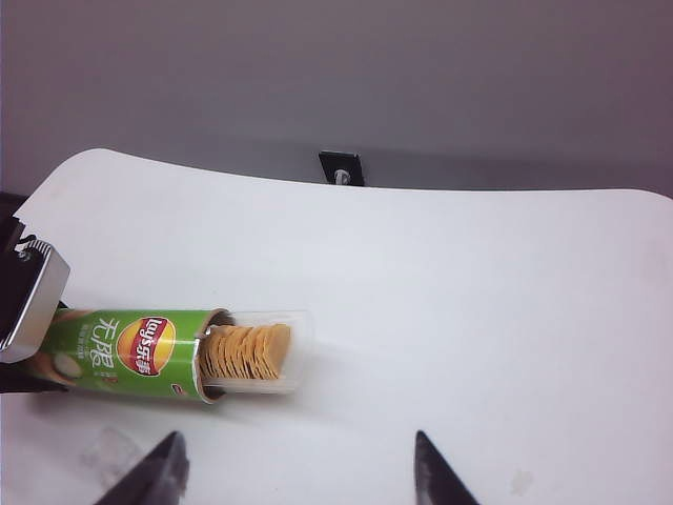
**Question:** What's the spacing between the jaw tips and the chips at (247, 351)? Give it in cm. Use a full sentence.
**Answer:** The straight-line distance between the gripper tips and the chips at (247, 351) is 24.2 centimeters.

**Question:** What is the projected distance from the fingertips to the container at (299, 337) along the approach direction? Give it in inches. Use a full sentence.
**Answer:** The approach depth from the fingertips to the container at (299, 337) is about 9.6 inches.

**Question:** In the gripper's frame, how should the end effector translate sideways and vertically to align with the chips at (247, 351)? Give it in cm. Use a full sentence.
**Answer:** The sideways and vertical offset from the gripper's axis to the chips at (247, 351) is 6.0 centimeters to the left and 14.9 centimeters down.

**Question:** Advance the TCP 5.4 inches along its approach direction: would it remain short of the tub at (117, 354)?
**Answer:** Yes.

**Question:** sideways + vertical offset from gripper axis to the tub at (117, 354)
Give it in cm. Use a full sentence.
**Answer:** To center the tub at (117, 354) on the tool axis, the gripper moves 15.3 centimeters to the left and 15.5 centimeters down.

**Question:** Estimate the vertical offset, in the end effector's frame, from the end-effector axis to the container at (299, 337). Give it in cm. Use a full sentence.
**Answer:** The TCP, moving up or down in the end effector's frame to center on the container at (299, 337), needs to go 19.1 centimeters down.

